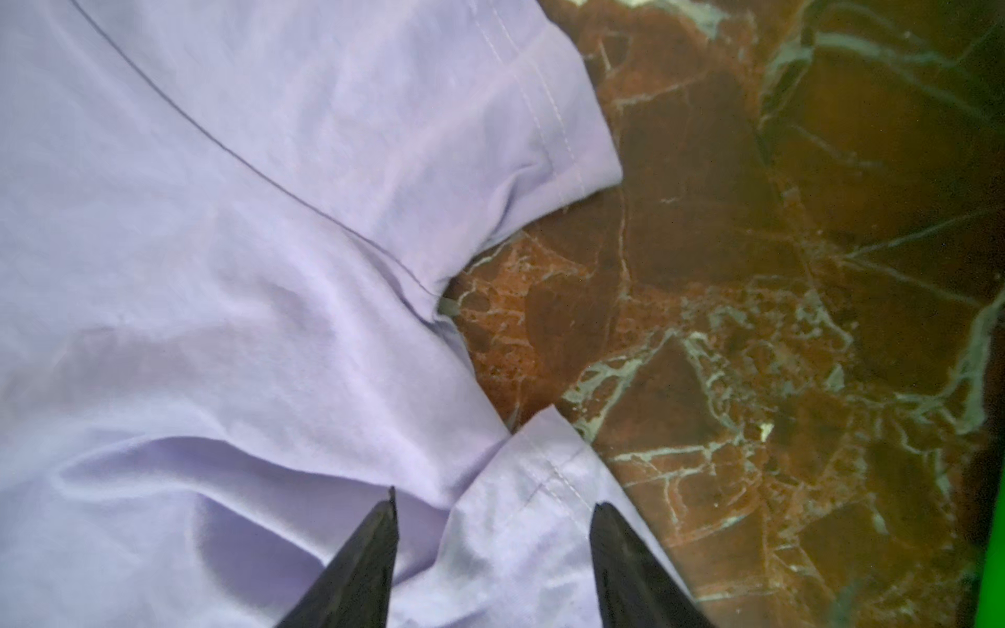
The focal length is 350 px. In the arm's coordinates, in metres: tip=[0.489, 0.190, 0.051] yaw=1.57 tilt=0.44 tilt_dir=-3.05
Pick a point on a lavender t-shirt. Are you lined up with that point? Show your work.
Lavender t-shirt: at (263, 164)
Spot straight below the gripper: (491, 468)
Offset right in the picture ≈ -0.079 m
Offset up in the picture ≈ 0.099 m
Picture right, in the arm's axes = (cos(yaw), sin(yaw)) = (cos(1.57), sin(1.57)) = (0.001, 1.000)
Picture up, in the arm's axes = (-sin(yaw), cos(yaw)) = (-1.000, 0.001)
Move = offset right × picture right + offset up × picture up = -0.079 × (0.001, 1.000) + 0.099 × (-1.000, 0.001) = (-0.099, -0.079) m
New position = tip + move = (0.489, 0.190) + (-0.099, -0.079) = (0.390, 0.111) m
Length of the move = √((-0.099)² + (-0.079)²) = 0.127 m
Lined up (within 0.02 m)? 0.127 ≥ 0.02, so no
